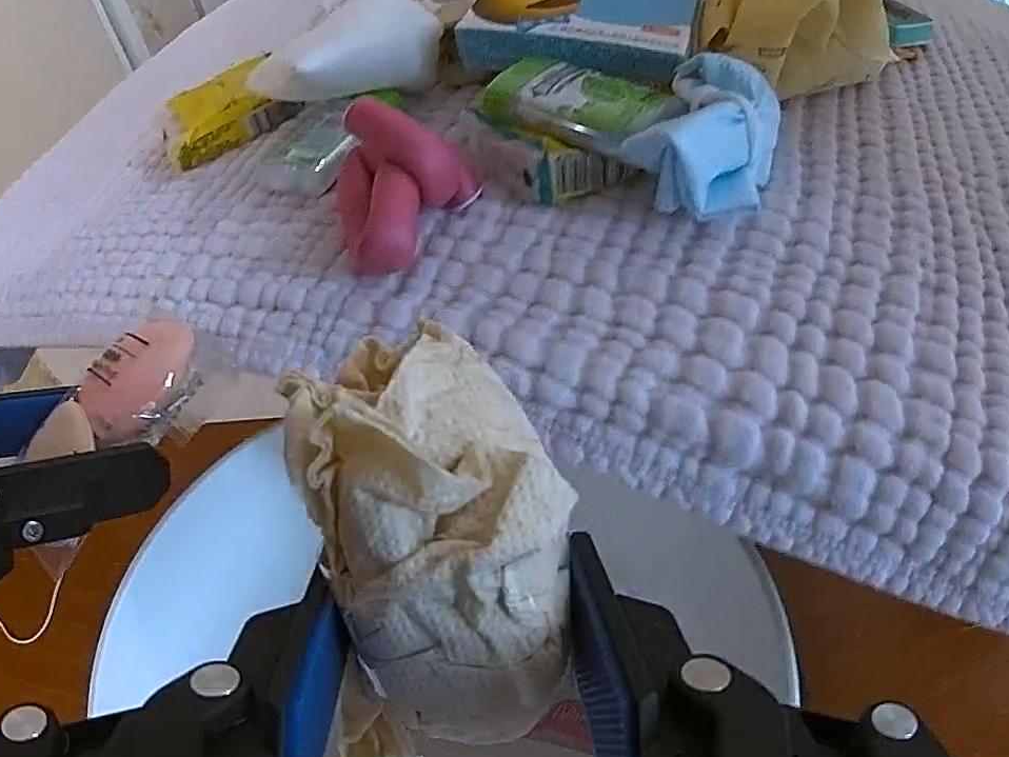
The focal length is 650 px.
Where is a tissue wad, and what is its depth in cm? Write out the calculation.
Pixel: (446, 526)
Edge pixels: (324, 565), (569, 522)
Apparent span = √((569 - 324)² + (565 - 522)²) = 249 px
Real span ≈ 3.9 cm
Depth = focal length · real span / apparent span = 650 · 3.9 / 249 = 10.2 cm
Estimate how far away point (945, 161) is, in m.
0.203
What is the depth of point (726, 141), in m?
0.185
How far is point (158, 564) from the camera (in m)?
0.268
